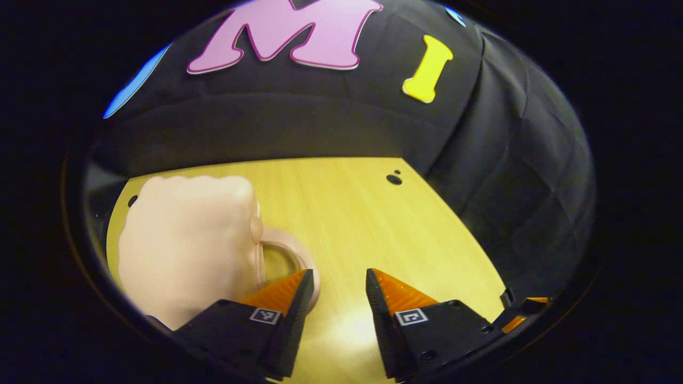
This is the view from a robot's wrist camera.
Q: does the camera sit more than 0.23 m from point [418, 210]
A: Yes
Q: Point [285, 97] closer than 0.5 m to the lens?
A: Yes
Q: What's the length of the vector from point [418, 95] to the wooden worktop at pixel [352, 213]?
A: The real-world distance between point [418, 95] and the wooden worktop at pixel [352, 213] is approximately 0.438 m.
